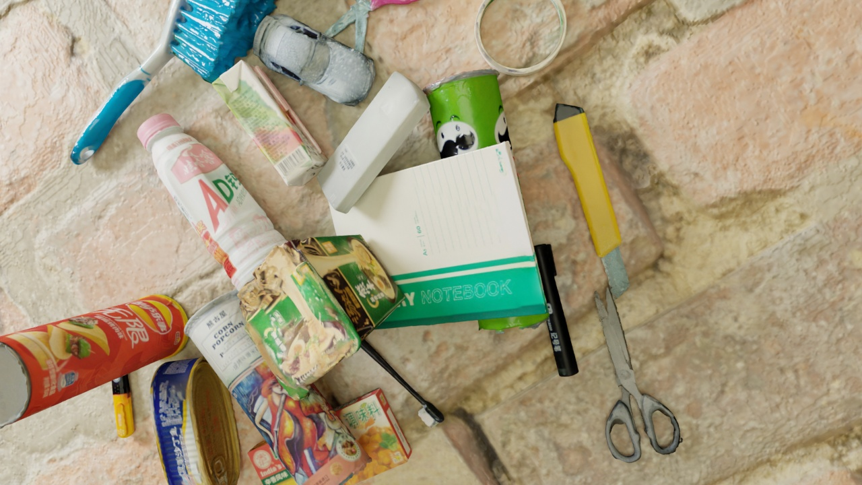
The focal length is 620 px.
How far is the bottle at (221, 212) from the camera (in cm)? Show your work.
Opposite edges: (149, 117), (260, 264)
Actual size parallel to the image plane ≈ 18.4 cm
Size in the image = √((260 − 149)² + (264 − 117)²) = 184 px
Distance = focal length × actual size / size in the image = 620 × 18.4 / 184 = 62.0 cm
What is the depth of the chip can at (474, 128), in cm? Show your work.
Opposite edges: (459, 74), (511, 328)
Actual size parallel to the image plane ≈ 24.2 cm
Size in the image = √((511 − 459)² + (328 − 74)²) = 259 px
Distance = focal length × actual size / size in the image = 620 × 24.2 / 259 = 57.9 cm
